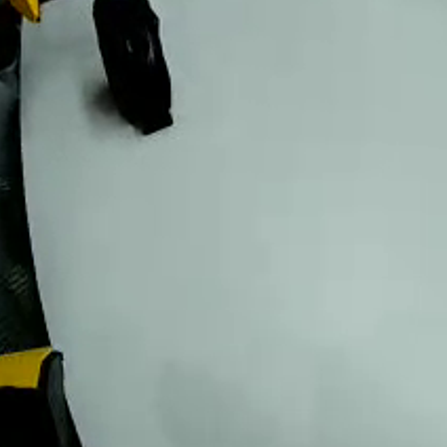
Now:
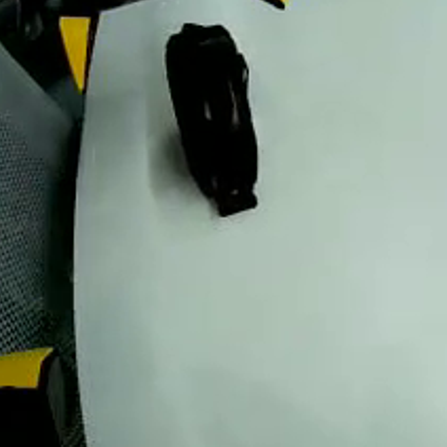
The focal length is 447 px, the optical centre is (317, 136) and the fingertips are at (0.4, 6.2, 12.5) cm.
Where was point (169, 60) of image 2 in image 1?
[95, 15]
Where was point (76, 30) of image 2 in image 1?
out of view
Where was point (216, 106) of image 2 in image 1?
[135, 43]
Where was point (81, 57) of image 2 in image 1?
[31, 2]
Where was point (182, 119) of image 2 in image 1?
[107, 61]
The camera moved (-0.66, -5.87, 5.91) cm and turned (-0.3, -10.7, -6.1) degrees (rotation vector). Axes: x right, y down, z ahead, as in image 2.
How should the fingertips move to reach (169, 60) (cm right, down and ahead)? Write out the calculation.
Same point in image 1: (95, 15)
Lens distortion: too large to triangulate
Depth ≈ 25.9 cm
Right of the camera ≈ -9.0 cm
Down from the camera ≈ -4.7 cm
Offset = (right, down, depth) - fingertips = (-9.0, -4.7, 25.9) - (0.4, 6.2, 12.5) = (-9.4, -10.9, 13.4) cm
Between the fingers? no
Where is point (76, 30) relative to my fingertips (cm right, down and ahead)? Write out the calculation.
Same point in image 1: out of view, so can't triangulate
Depth ≈ 25.2 cm
Right of the camera ≈ -15.4 cm
Down from the camera ≈ -6.8 cm
Offset = (right, down, depth) - fingertips = (-15.4, -6.8, 25.2) - (0.4, 6.2, 12.5) = (-15.8, -13.0, 12.7) cm
Between the fingers? no
